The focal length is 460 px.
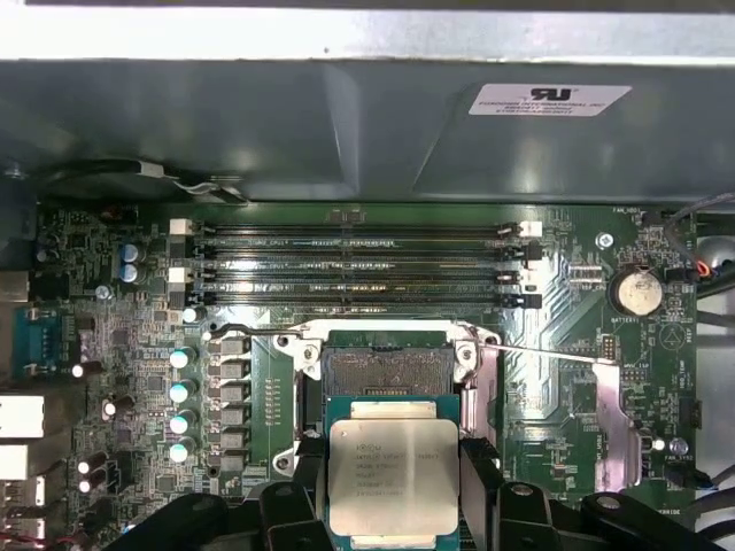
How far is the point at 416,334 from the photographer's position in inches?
8.15

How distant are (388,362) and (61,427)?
0.14 m

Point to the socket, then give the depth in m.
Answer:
[389, 370], 0.204 m

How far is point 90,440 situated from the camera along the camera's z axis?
207mm

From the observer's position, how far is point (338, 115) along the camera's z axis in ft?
0.35

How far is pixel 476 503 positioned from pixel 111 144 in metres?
0.15

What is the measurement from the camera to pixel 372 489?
0.14 meters

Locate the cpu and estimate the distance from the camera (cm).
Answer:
(393, 475), 14.3 cm

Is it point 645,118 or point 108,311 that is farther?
point 108,311

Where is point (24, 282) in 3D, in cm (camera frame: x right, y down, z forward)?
(-14.0, 0.1, 18.3)

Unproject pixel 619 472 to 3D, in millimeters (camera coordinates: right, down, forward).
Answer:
(84, 63, 149)

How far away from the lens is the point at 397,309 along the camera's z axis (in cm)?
20.7

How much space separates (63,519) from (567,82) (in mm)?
254

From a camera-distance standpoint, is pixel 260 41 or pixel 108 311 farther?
pixel 108 311

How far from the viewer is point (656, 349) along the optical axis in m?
0.21

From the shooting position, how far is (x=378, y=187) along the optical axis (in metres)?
0.18

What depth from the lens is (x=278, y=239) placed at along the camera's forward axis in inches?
8.11

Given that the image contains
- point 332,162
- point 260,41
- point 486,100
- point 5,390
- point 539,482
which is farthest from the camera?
point 539,482

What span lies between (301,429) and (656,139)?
172 millimetres
